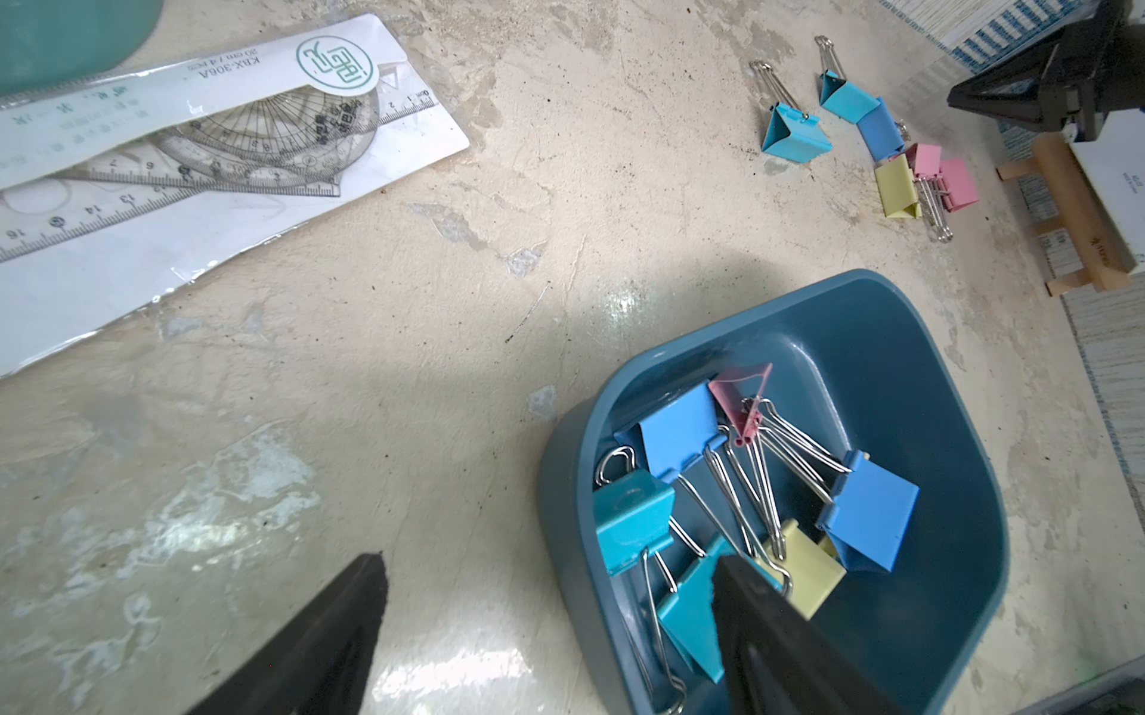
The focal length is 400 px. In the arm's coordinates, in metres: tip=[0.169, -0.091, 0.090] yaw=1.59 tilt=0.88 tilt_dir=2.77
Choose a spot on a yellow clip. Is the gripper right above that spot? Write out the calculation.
Yellow clip: pixel (817, 572)
Going straight down, the gripper lands at: (481, 541)
Gap right in the picture ≈ 0.172 m
Gap up in the picture ≈ -0.020 m
Picture right, in the arm's axes = (cos(yaw), sin(yaw)) = (cos(1.59), sin(1.59)) = (-0.019, 1.000)
Picture up, in the arm's axes = (-sin(yaw), cos(yaw)) = (-1.000, -0.019)
Move = gap right · picture right + gap up · picture up = 0.172 · (-0.019, 1.000) + (-0.020) · (-1.000, -0.019) = (0.017, 0.172) m
Goal = tip + move = (0.169, -0.091) + (0.017, 0.172) = (0.186, 0.081) m
Distance to move = √(0.017² + 0.172²) = 0.173 m
Lined up (within 0.02 m)? 0.173 ≥ 0.02, so no
